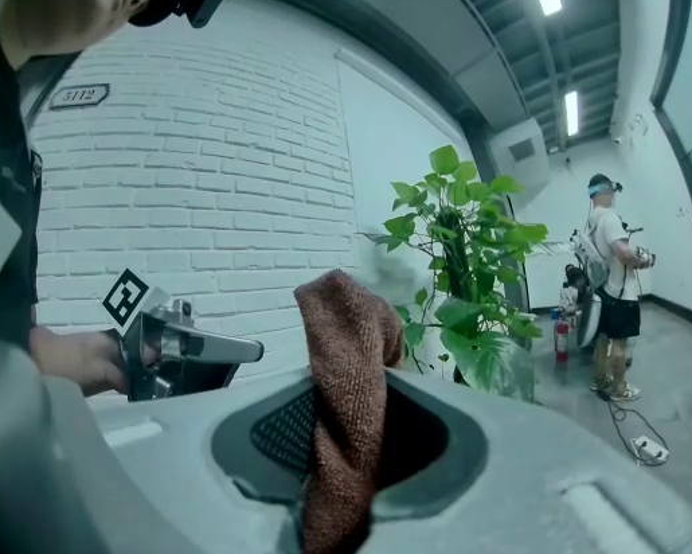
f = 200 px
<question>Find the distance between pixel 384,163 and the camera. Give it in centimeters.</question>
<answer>101.8 centimeters</answer>
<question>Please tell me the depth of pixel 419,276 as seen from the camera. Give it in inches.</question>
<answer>41.7 inches</answer>
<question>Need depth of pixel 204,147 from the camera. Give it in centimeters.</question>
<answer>51.7 centimeters</answer>
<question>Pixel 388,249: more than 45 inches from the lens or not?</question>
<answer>nope</answer>
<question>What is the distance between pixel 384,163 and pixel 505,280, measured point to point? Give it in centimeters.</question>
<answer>86.4 centimeters</answer>
